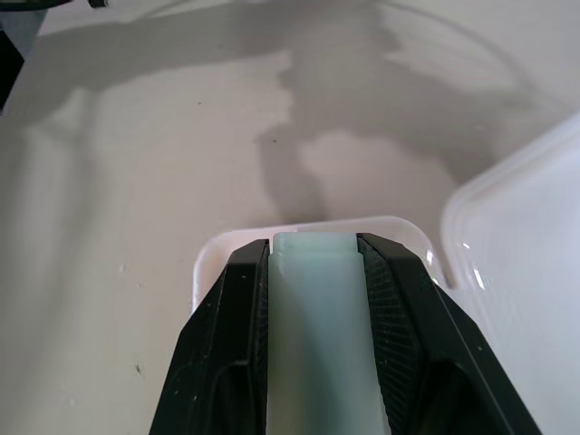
Measured in 3D, the distance from the point at (212, 47) to the point at (529, 116) is 0.199 m.
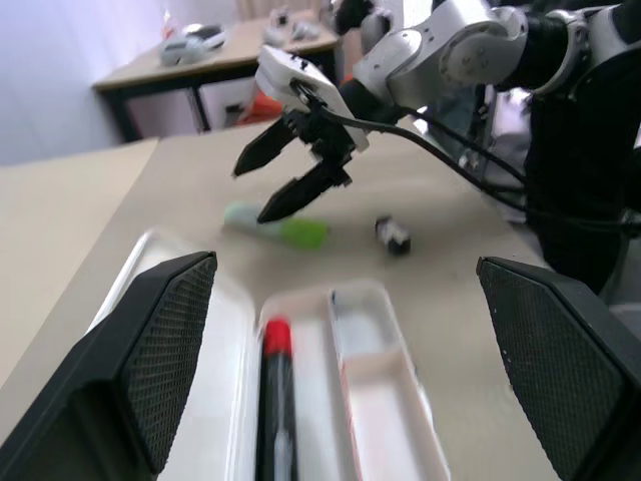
Measured in 3D, the distance from the point at (254, 149) to the point at (293, 29) is 0.973 m.
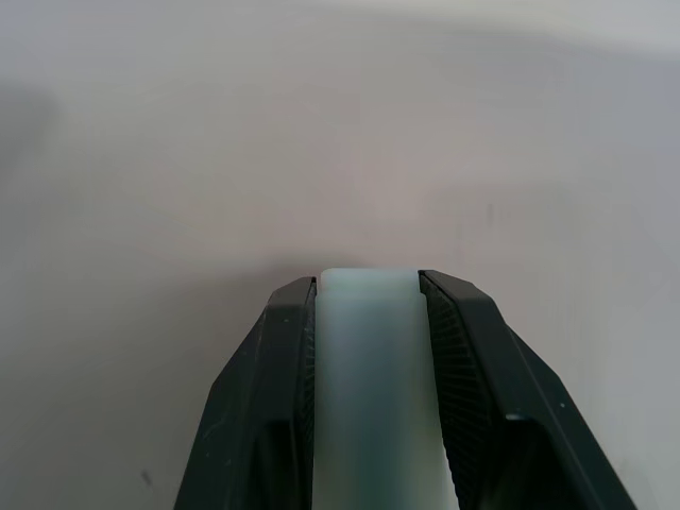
Measured in 3D, the distance from the point at (319, 368) to the point at (342, 243) is 0.047 m.
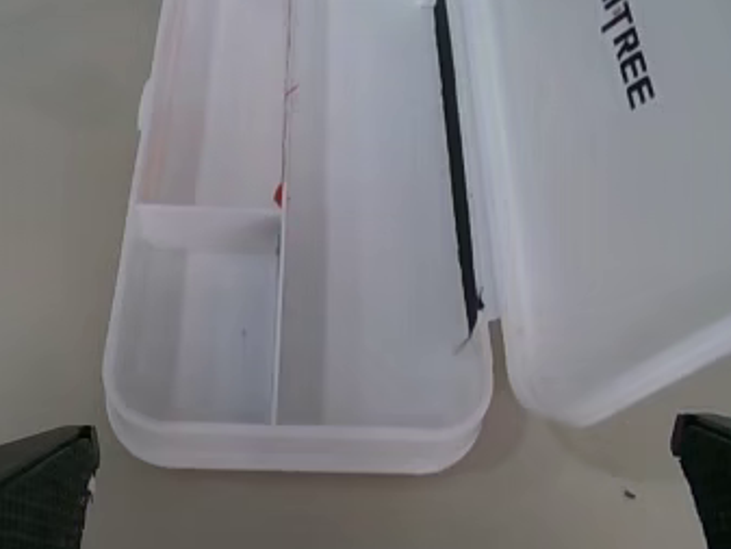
Measured in 3D, the distance from the point at (669, 124) to the point at (465, 467) is 0.089 m.
